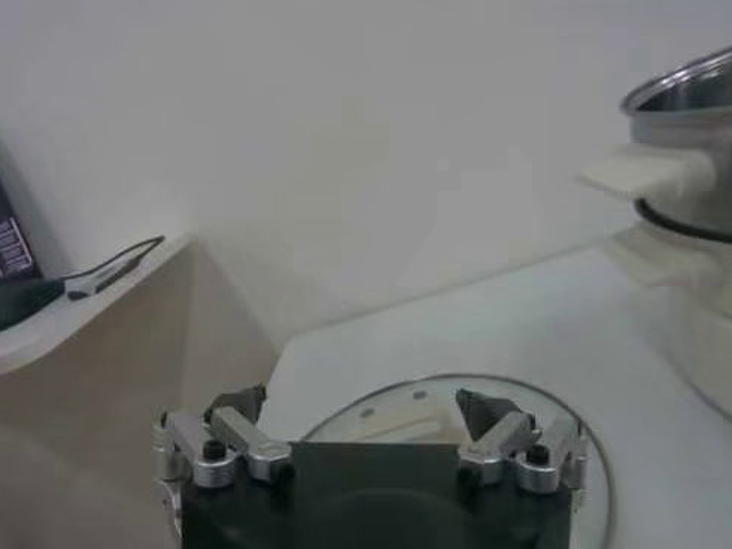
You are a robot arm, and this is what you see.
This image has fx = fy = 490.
Prompt: Does the cover seen at (416, 403) fall at a range of less than 31 cm from the camera?
Response: no

Prompt: what is distance of the point at (574, 197) to the camera
[cm] Roughly is fine.
Response: 65 cm

Prompt: How far from the camera would you say the point at (64, 346) is? [cm] Roughly is fine.
Response: 79 cm

Prompt: the depth at the point at (404, 334)? [cm] Roughly is fine.
Response: 63 cm

Prompt: Please report how much more distance separates the camera from the point at (184, 233) than from the point at (634, 357). [cm] Roughly is fine.
Response: 26 cm

